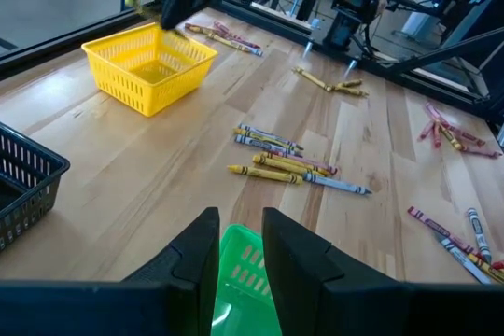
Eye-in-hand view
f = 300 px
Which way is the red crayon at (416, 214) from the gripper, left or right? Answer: Right.
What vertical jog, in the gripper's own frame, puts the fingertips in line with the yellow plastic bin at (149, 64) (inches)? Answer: 2.0 in up.
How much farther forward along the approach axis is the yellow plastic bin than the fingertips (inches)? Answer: Approximately 15.6 in.
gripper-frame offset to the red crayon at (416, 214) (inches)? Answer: 9.3 in right, 4.8 in down, 9.3 in forward.
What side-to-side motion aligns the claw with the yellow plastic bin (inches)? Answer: 4.5 in left.
